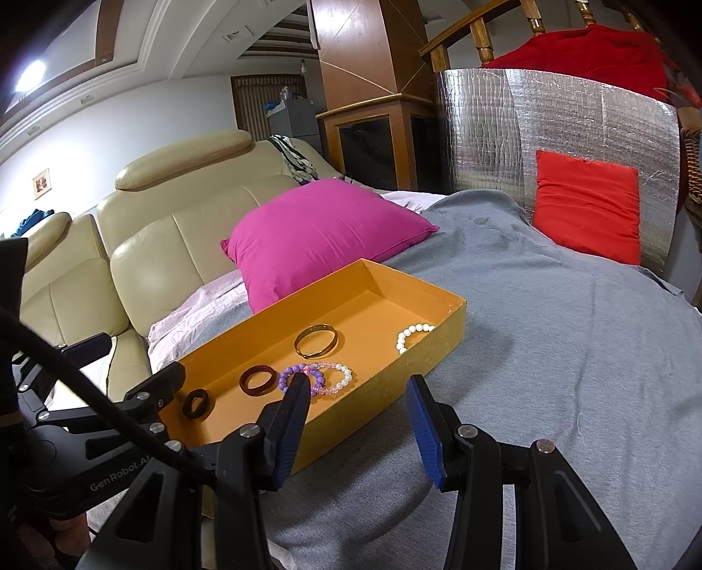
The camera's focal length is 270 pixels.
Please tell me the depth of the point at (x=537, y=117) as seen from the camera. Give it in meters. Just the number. 0.611
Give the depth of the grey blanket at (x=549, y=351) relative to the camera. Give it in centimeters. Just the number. 27.6
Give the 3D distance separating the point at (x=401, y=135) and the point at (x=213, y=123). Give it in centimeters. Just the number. 389.5
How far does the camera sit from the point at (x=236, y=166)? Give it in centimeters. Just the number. 77.4
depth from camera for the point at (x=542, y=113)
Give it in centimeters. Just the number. 58.7
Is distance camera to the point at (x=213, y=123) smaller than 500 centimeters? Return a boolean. true
